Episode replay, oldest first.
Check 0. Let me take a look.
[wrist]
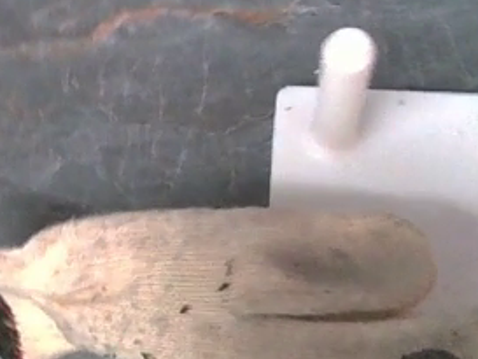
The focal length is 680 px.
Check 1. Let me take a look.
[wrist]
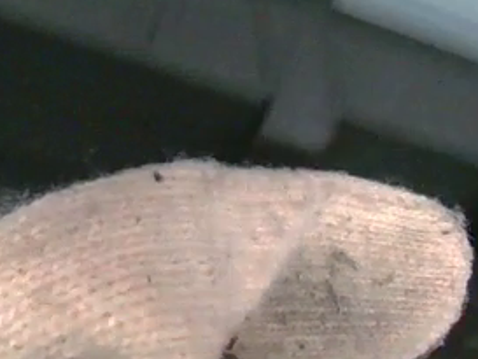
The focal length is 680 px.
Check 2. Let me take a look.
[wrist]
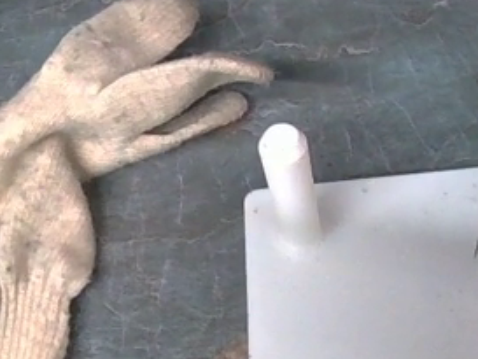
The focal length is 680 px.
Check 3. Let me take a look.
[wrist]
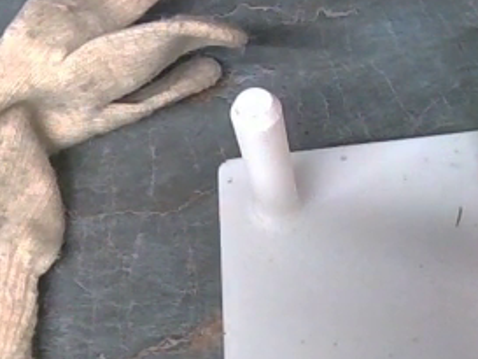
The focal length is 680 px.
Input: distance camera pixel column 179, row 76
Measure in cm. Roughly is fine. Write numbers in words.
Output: twenty-six centimetres
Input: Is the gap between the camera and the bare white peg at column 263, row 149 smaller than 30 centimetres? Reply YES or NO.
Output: YES
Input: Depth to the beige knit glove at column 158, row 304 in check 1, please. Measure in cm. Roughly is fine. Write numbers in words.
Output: eight centimetres
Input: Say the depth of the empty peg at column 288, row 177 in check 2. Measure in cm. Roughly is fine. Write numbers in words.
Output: twenty centimetres
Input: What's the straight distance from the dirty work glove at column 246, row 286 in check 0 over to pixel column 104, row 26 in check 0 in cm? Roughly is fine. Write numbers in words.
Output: fifteen centimetres
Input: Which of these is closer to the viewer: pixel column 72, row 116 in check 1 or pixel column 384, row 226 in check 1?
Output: pixel column 384, row 226 in check 1
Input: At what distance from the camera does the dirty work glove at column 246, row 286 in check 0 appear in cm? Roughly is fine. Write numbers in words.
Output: seventeen centimetres
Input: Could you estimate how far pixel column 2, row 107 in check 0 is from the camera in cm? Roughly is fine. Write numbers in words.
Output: twenty-six centimetres
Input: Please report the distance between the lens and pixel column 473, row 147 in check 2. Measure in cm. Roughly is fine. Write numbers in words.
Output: twenty-seven centimetres
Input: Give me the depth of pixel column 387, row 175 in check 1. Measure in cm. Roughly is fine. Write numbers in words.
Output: sixteen centimetres
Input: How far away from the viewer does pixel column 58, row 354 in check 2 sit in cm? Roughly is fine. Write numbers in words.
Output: twenty-four centimetres
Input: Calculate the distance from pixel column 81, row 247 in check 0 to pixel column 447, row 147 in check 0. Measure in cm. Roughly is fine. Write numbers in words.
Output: thirteen centimetres
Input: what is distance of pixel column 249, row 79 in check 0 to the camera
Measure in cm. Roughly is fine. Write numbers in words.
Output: twenty-six centimetres
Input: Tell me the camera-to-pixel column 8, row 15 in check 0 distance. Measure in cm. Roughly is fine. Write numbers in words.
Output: twenty-eight centimetres
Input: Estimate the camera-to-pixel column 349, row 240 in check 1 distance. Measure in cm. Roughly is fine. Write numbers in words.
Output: eleven centimetres
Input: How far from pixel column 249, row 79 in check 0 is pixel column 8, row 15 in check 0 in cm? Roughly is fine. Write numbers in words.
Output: eleven centimetres
